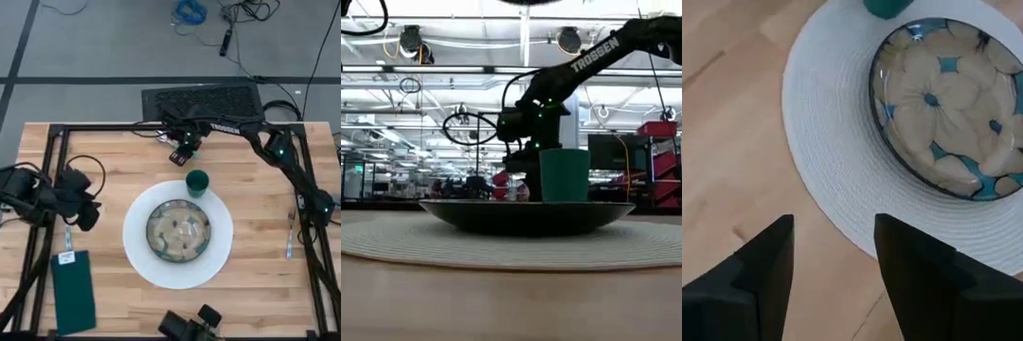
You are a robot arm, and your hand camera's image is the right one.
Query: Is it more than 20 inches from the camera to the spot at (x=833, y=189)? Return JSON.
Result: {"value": false}
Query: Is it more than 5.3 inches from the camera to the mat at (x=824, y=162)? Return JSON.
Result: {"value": true}
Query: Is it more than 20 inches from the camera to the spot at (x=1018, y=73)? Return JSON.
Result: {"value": false}
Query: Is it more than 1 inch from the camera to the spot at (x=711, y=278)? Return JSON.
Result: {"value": true}
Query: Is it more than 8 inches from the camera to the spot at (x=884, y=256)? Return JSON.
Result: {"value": false}
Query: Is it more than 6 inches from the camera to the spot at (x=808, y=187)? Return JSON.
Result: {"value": true}
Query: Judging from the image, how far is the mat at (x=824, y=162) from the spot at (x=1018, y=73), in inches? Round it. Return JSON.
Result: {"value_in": 10}
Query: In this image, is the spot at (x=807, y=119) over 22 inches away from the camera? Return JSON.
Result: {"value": false}
